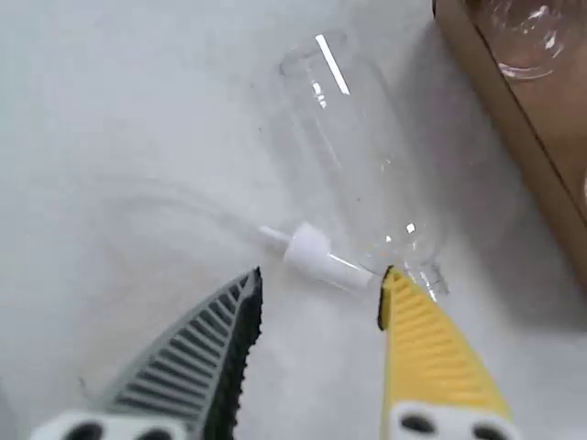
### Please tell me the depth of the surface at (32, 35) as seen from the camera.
approximately 26.1 cm

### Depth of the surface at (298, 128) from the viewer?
approximately 20.9 cm

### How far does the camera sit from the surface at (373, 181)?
approximately 19.8 cm

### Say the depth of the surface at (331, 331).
approximately 20.3 cm

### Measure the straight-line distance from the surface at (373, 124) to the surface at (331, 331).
approximately 10.3 cm

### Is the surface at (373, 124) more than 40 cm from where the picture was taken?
no

